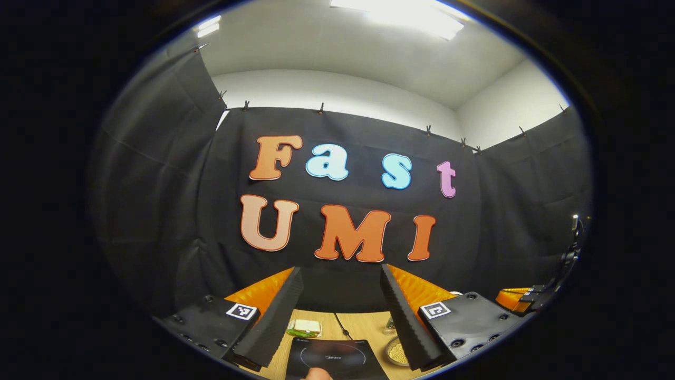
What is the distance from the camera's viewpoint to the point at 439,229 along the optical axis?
0.82 metres

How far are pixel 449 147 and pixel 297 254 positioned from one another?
4.195ft

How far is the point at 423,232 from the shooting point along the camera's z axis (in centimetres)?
80.8

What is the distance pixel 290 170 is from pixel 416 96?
2679 millimetres

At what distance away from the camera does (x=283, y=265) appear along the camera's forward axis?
72.9 centimetres

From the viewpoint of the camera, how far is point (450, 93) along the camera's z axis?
1807mm

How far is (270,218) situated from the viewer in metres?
0.77

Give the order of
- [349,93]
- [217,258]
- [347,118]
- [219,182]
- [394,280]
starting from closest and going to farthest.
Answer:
[394,280]
[217,258]
[219,182]
[347,118]
[349,93]

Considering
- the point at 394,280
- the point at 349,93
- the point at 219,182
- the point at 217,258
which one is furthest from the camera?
the point at 349,93

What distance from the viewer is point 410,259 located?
773 millimetres

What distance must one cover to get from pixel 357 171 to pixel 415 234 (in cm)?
49.8

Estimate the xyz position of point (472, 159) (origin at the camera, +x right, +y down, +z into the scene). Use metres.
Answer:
(1.058, -0.294, 0.978)

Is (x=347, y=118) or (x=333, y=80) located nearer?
(x=347, y=118)

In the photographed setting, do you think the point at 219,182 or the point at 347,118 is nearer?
the point at 219,182

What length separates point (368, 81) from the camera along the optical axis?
2181mm

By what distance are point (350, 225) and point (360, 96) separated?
219.1cm

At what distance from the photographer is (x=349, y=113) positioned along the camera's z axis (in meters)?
1.07

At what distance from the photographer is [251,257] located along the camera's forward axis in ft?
2.37

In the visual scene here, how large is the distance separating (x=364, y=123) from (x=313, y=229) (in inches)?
31.96

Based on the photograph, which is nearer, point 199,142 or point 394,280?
point 394,280

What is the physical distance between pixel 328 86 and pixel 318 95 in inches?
12.10

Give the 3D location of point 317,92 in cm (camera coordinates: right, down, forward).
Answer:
(-26.9, -162.8, 201.3)

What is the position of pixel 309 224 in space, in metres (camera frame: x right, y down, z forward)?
(-0.129, 0.168, 0.781)
